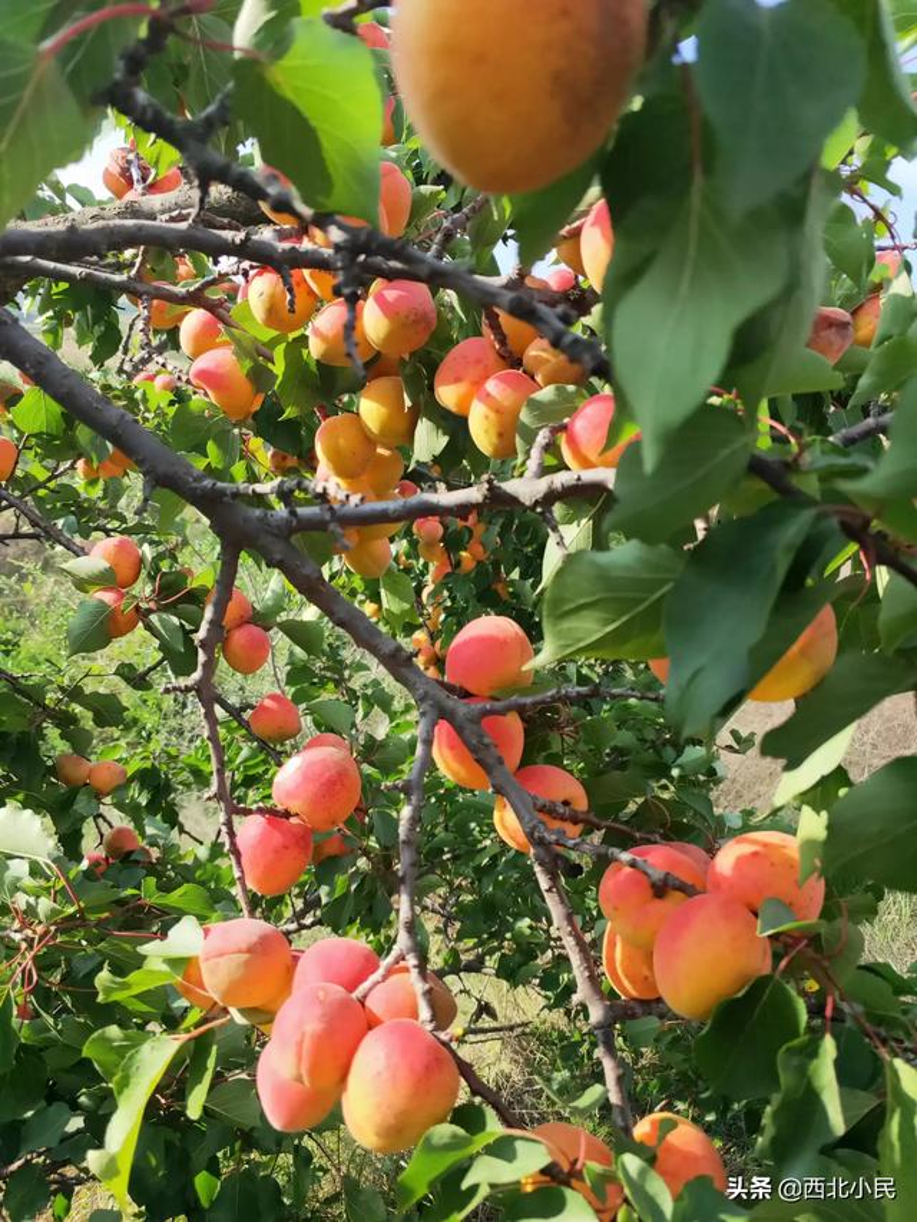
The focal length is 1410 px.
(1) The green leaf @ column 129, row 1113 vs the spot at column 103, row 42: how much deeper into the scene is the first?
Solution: About 0.163 m.
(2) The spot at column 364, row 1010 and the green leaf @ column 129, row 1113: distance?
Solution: That's roughly 0.106 m.
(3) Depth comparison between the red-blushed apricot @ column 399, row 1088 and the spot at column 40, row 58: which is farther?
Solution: I think the red-blushed apricot @ column 399, row 1088.
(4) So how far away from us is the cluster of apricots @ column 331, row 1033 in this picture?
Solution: The camera is 0.527 m from the cluster of apricots @ column 331, row 1033.
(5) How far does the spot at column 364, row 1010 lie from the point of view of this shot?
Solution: It's 0.542 m away.
